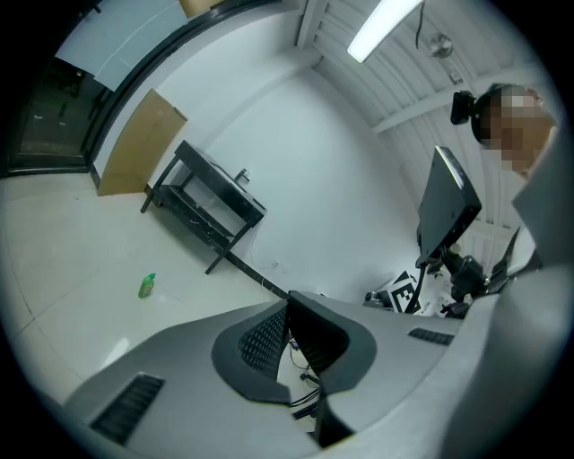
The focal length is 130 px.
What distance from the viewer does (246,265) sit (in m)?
1.689

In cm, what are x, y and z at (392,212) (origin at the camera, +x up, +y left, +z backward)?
(26.4, -161.5, -179.3)

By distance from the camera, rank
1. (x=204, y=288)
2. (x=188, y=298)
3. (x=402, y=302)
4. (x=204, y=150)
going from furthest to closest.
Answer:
(x=204, y=150), (x=204, y=288), (x=188, y=298), (x=402, y=302)

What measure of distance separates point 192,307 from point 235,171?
1.367 m

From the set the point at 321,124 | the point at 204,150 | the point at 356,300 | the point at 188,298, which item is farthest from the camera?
the point at 356,300

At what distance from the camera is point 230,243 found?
113.2 centimetres

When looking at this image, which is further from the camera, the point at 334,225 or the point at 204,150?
the point at 334,225

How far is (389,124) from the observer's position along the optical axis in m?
1.159

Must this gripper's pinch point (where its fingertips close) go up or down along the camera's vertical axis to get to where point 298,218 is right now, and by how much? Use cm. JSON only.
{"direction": "up", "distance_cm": 18.2}

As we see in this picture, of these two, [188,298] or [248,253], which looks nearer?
[188,298]

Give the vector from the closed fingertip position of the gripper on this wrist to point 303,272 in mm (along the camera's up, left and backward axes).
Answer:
(-549, -205, -1718)

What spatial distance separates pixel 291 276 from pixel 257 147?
5.528ft

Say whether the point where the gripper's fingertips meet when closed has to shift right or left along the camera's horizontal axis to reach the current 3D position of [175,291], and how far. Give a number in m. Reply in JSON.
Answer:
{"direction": "left", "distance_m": 0.837}

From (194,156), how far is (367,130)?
2044 mm

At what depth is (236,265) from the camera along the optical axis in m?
1.673

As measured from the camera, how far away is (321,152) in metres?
1.456

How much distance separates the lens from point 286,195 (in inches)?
60.49

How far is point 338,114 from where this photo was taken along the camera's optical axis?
4.413 feet

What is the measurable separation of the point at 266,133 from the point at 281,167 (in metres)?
0.432

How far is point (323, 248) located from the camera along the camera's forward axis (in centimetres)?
177.3

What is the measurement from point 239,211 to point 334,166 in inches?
48.57

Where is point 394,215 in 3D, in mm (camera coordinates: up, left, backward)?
(211, -1671, -1815)

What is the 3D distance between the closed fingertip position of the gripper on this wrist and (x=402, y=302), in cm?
23.9

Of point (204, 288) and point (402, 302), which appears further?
point (204, 288)

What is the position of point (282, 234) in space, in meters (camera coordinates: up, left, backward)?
(-0.067, 0.065, -1.647)

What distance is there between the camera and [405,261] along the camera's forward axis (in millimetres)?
2128

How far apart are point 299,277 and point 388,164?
209.9 centimetres
